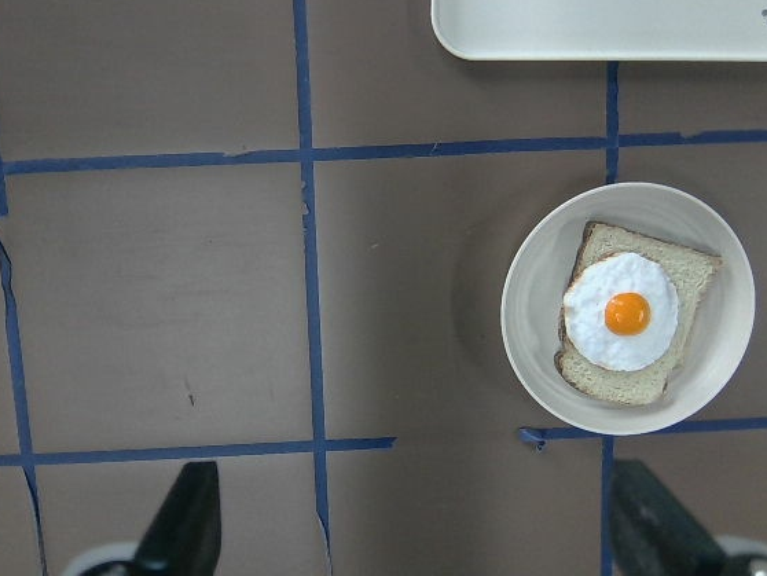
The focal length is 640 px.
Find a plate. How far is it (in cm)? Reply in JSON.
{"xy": [664, 212], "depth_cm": 49.6}
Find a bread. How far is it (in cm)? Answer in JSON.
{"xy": [689, 267], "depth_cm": 49.5}
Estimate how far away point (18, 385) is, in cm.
51.9
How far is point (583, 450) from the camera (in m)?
0.533
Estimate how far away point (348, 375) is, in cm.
52.3
